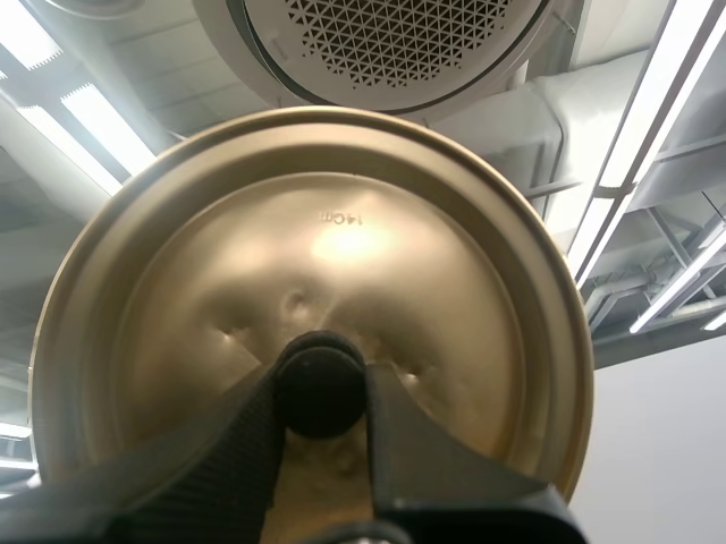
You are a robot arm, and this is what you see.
How far is the point at 576,95 from where the picture was taken in meters? Tell me briefly.
=> 1.85 meters.
The point at 489,275 is how far from the camera in meters? Tell me briefly.
=> The camera is 0.15 meters from the point at 489,275.
What's the distance to the point at 658,105 from the camera position in meters? Tell me briefly.
=> The camera is 1.43 meters from the point at 658,105.
When you look at this photo, can you tell me which of the two, the point at 2,332 or the point at 441,261, is positioned farther away from the camera that took it? Tell me briefly.
=> The point at 2,332 sits farther back.
Given 3.4 meters, is the point at 598,243 nearer the camera than that? Write 1 for yes and 0 for no.
=> 1
What is the depth value of the point at 188,67 in meters? Tell me briefly.
=> About 2.24 meters.
